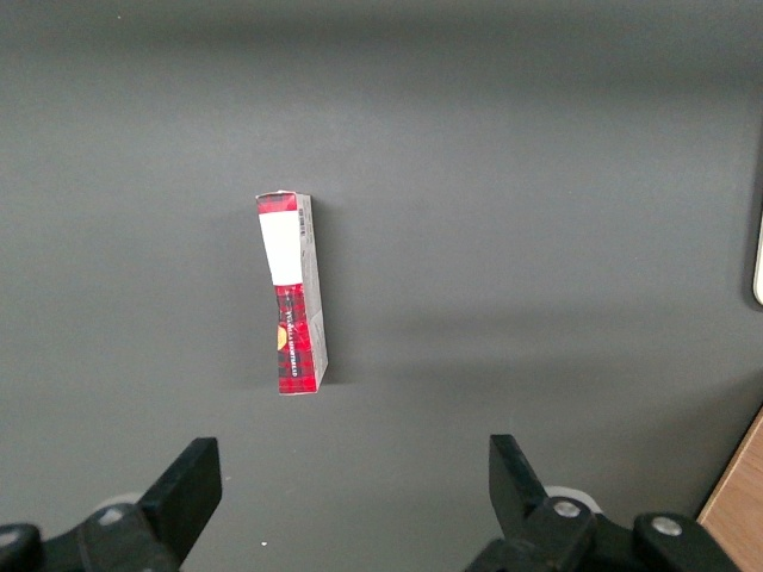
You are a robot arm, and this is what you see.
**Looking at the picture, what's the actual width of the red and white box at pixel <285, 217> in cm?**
4.5 centimetres

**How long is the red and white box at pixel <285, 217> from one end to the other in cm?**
21.2 centimetres

